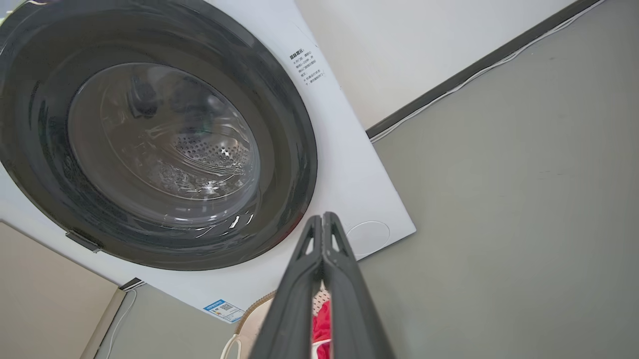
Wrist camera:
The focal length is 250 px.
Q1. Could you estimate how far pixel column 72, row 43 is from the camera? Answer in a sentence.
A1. From the lens, pixel column 72, row 43 is about 11.8 in away.

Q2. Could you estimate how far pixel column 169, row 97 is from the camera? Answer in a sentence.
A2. From the lens, pixel column 169, row 97 is about 15.5 in away.

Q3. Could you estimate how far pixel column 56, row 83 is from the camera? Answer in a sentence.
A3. From the lens, pixel column 56, row 83 is about 12.9 in away.

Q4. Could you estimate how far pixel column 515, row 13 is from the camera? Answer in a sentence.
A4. From the lens, pixel column 515, row 13 is about 32.2 in away.

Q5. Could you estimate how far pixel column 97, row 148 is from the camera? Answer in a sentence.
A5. From the lens, pixel column 97, row 148 is about 16.4 in away.

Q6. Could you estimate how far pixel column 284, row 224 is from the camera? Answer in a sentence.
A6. From the lens, pixel column 284, row 224 is about 19.8 in away.

